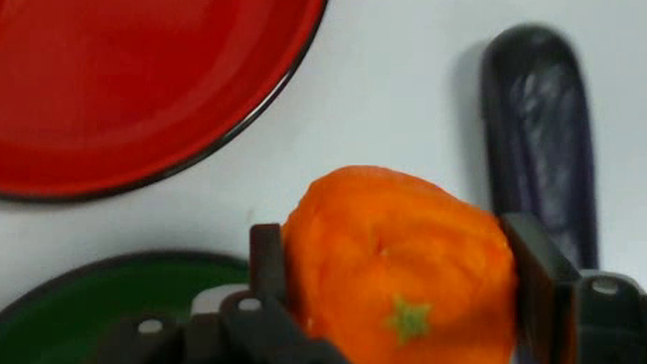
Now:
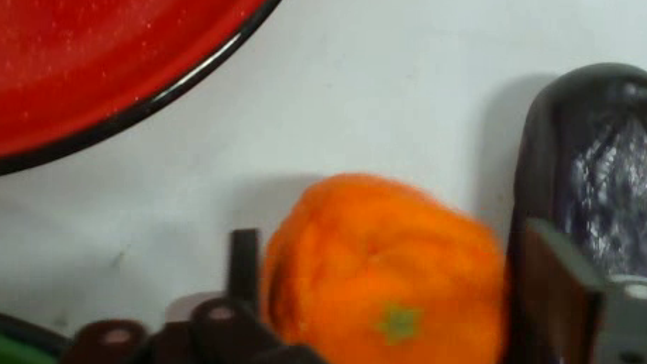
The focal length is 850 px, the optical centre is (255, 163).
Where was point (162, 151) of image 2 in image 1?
[260, 143]
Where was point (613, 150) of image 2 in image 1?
[530, 78]
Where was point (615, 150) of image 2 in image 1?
[531, 78]
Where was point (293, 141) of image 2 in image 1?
[339, 119]
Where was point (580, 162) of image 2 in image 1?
[513, 91]
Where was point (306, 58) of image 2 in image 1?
[334, 66]
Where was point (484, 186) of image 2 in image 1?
[464, 120]
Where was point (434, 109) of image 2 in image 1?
[422, 79]
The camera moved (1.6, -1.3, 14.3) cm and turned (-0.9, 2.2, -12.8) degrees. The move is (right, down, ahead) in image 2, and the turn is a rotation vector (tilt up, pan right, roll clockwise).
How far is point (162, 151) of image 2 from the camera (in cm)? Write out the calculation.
Match in image 1: (260, 143)
Lens distortion: small
With the camera's turn undone = (260, 143) rotated by (0.9, -2.2, 12.8) degrees = (233, 128)
Parallax in x = 233 − 162 = 71 px
Pixels from centre = 233 − 255 = -22 px
Depth = (focal length × move right − pixels from centre × move ahead) ÷ parallax = (850 × 1.6 − (-22) × 14.3) ÷ 71 = (1360 − (-314.6)) ÷ 71 = 1674.6 ÷ 71 = 23.6 cm
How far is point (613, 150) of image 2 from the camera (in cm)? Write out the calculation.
Match in image 1: (530, 78)
Lens distortion: small
With the camera's turn undone = (530, 78) rotated by (0.9, -2.2, 12.8) degrees = (508, 125)
Parallax in x = 508 − 613 = -105 px
Pixels from centre = 508 − 255 = 253 px
Depth = (focal length × move right − pixels from centre × move ahead) ÷ parallax = (850 × 1.6 − 253 × 14.3) ÷ (-105) = (1360 − 3617.9) ÷ (-105) = -2257.9 ÷ (-105) = 21.5 cm
